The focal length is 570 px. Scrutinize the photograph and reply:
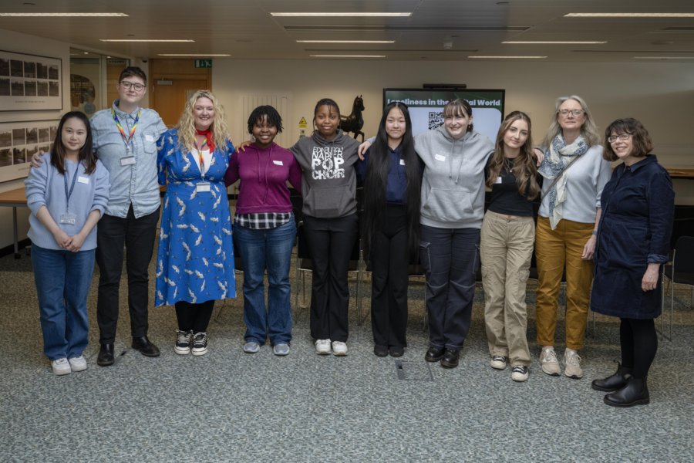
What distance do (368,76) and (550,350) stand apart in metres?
8.01

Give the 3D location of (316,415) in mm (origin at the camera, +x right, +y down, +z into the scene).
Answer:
(-153, 924, 2875)

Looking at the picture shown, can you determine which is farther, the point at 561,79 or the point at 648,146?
the point at 561,79

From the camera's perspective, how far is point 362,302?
4.64 meters

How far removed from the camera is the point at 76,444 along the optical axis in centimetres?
255

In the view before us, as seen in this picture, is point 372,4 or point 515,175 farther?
point 372,4

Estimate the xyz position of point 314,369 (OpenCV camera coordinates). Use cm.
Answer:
(-20, 83, 345)

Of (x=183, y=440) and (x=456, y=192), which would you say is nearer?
(x=183, y=440)

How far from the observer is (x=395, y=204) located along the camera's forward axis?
3.41 metres

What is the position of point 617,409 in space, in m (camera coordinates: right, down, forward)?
(1.42, 0.93, 3.00)

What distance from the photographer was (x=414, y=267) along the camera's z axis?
4.33 meters

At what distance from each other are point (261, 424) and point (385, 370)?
952mm

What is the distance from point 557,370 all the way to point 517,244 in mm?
798

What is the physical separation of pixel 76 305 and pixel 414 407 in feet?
6.51

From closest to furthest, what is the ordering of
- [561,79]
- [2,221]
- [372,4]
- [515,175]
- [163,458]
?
[163,458] < [515,175] < [372,4] < [2,221] < [561,79]

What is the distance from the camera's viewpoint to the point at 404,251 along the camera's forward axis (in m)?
3.47

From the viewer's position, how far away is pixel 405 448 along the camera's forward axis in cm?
259

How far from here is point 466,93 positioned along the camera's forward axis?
33.9ft

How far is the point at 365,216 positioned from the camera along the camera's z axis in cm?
347

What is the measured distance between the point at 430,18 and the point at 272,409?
4319 millimetres

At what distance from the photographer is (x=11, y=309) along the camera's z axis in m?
4.45

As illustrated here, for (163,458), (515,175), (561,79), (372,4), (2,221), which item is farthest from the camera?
(561,79)

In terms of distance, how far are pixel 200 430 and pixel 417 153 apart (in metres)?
1.94
